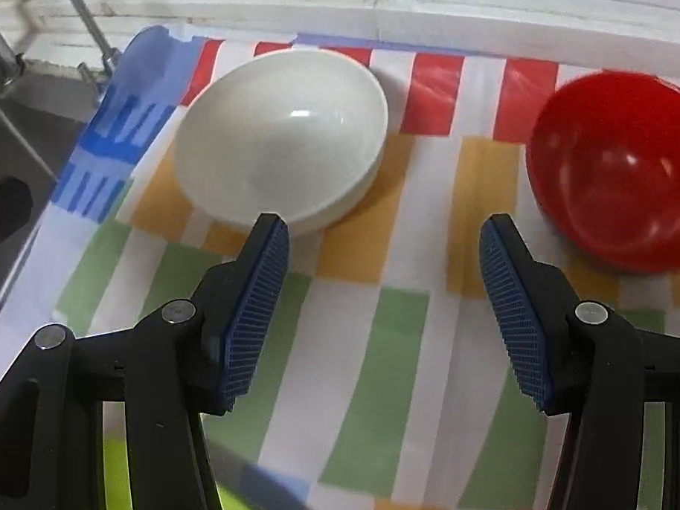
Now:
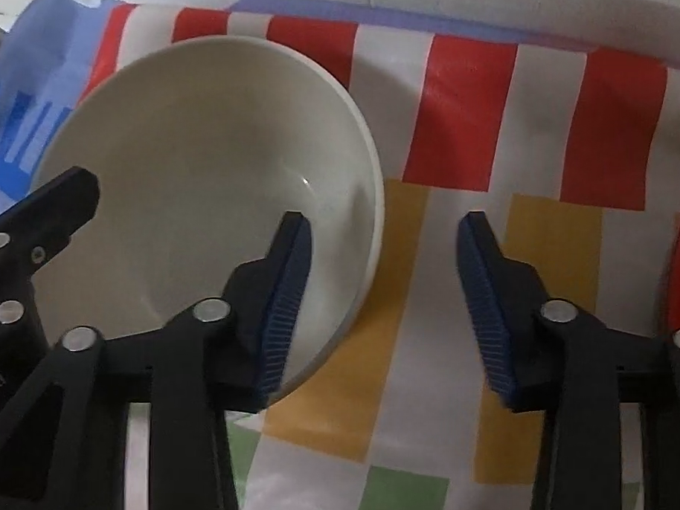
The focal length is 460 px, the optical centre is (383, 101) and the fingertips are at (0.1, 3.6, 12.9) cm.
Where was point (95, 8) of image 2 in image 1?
[188, 42]
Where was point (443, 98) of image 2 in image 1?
[422, 88]
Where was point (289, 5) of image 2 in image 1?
[328, 40]
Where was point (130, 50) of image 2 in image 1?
[221, 69]
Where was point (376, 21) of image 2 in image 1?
[382, 47]
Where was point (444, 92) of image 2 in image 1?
[423, 84]
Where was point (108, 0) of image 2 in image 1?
[199, 37]
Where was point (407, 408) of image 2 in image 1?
[403, 253]
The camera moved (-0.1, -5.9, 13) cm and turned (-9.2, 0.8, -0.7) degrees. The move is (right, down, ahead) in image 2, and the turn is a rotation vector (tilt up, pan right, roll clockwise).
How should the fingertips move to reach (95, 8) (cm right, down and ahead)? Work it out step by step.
Match in image 1: (188, 42)
Lens distortion: too large to triangulate
Depth ≈ 24.4 cm
Right of the camera ≈ -18.1 cm
Down from the camera ≈ -5.8 cm
From the fingertips = (right, down, depth) − fingertips = (-18.1, -5.8, 24.4) − (0.1, 3.6, 12.9) = (-18.2, -9.4, 11.5) cm
Is that point where the fingertips would close? no
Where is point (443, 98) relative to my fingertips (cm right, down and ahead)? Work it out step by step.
Match in image 1: (422, 88)
Lens distortion: small
Without the rotation = (422, 88) rotated by (9.2, -0.8, 0.7) degrees = (417, 14)
Shift in y = 14 − 98 = -84 px
Pixels from centre = 14 − 101 = -87 px
Depth = (focal length × move down − pixels from centre × move ahead) ÷ shift = (460 × (-5.9) − (-87) × 13) ÷ (-84) = (-2714 − (-1131)) ÷ (-84) = -1583 ÷ (-84) = 18.8 cm
Right of the camera = (x − centre x) × depth ÷ focal length = (443 − 383) × 18.8 ÷ 460 = 2.5 cm
Down from the camera = (y − centre y) × depth ÷ focal length = (98 − 101) × 18.8 ÷ 460 = -0.1 cm
From the fingertips = (right, down, depth) − fingertips = (2.5, -0.1, 18.8) − (0.1, 3.6, 12.9) = (2.4, -3.7, 5.9) cm
Is that point where the fingertips would close? no
